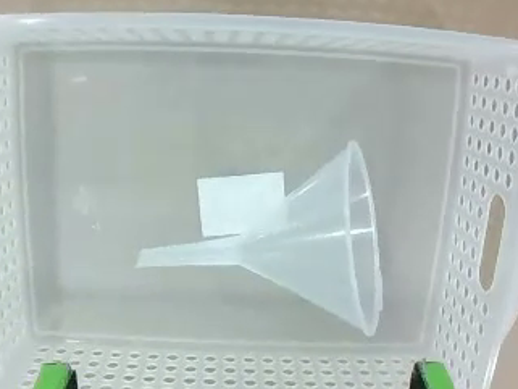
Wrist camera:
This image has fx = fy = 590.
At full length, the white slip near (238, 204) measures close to 48 millimetres.
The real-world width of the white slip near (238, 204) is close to 33 millimetres.
